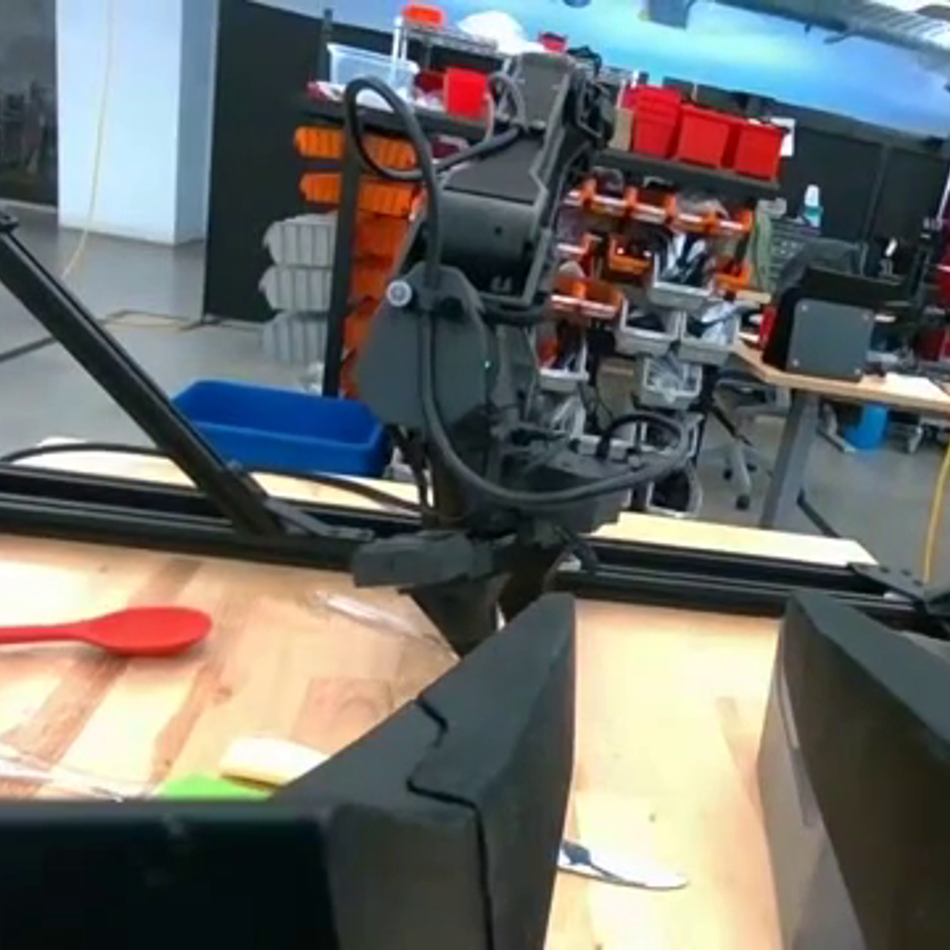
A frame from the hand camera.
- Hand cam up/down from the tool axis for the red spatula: down
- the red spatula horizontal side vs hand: left
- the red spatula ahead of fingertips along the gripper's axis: 12.0 in
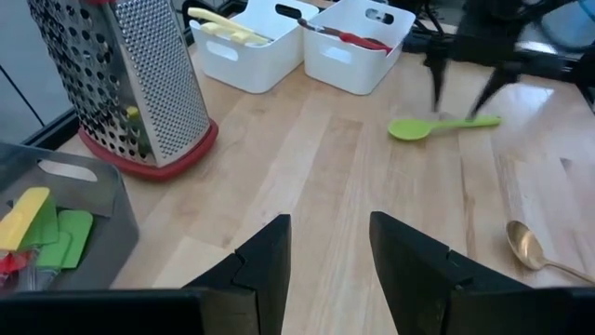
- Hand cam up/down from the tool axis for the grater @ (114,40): up
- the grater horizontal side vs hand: left
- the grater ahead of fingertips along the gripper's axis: 6.2 in
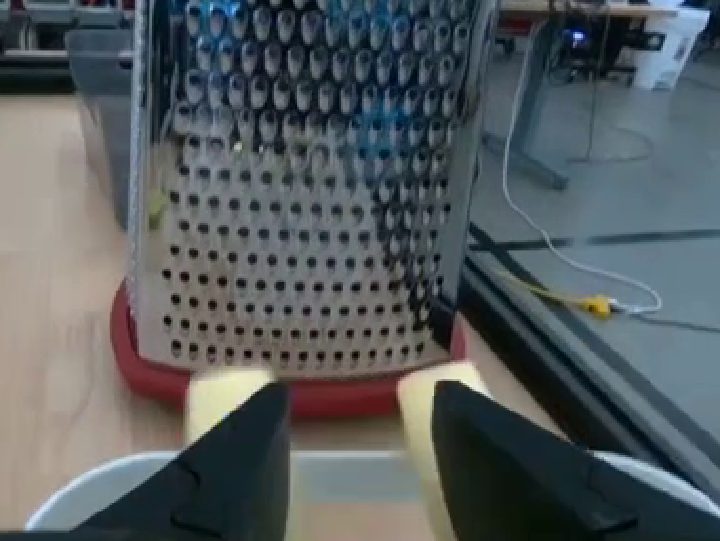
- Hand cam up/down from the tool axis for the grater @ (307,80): up
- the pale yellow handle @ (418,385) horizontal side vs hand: right
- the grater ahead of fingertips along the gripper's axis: 4.3 in
